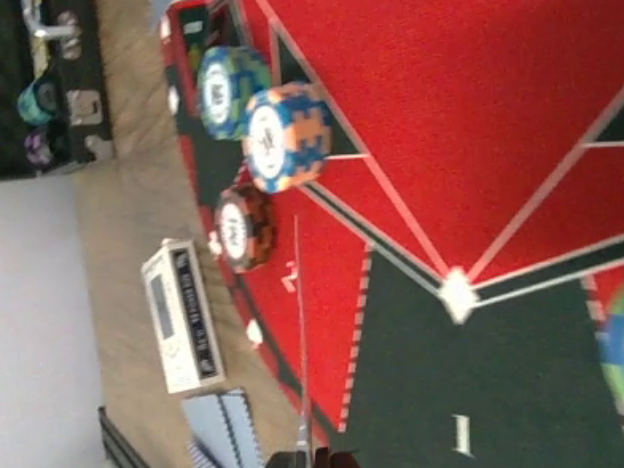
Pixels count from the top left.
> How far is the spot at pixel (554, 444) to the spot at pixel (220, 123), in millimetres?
About 189mm
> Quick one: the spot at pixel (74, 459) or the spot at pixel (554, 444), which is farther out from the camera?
The spot at pixel (74, 459)
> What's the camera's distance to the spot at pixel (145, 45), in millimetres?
About 415mm
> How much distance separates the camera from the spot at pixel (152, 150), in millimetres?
About 434mm
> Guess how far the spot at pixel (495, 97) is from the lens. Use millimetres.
About 166mm
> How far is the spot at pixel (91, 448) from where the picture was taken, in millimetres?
About 783mm
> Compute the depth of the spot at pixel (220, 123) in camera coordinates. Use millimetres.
About 280mm
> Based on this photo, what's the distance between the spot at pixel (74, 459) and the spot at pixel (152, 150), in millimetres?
About 521mm
